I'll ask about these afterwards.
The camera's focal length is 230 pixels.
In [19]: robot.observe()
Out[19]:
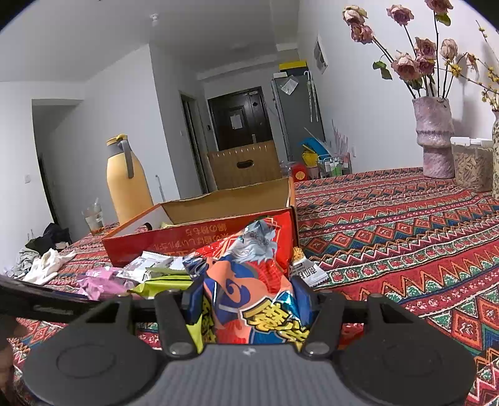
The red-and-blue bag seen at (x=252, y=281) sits 0.4 feet from the camera.
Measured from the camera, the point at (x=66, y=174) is 9.6 feet away.
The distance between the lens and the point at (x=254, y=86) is 13.9 feet.
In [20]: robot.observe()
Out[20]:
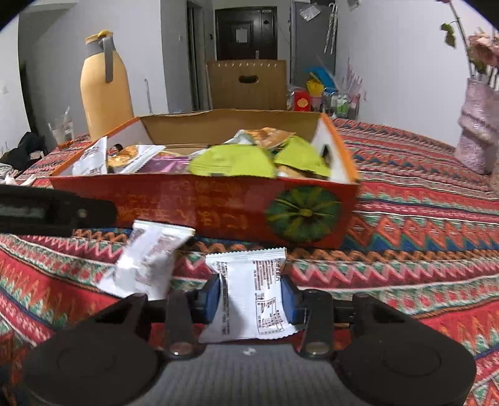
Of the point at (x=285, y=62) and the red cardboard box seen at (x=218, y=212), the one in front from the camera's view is the red cardboard box seen at (x=218, y=212).
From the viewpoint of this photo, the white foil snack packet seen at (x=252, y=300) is 0.4 feet away.
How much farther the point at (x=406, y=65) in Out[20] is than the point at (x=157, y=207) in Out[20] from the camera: 1.9 feet.
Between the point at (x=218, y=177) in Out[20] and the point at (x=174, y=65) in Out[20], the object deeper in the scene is the point at (x=174, y=65) in Out[20].
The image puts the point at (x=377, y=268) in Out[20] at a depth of 0.6 feet.
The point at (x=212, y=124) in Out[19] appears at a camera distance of 15.3 feet.
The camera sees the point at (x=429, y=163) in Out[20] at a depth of 1.2 feet.
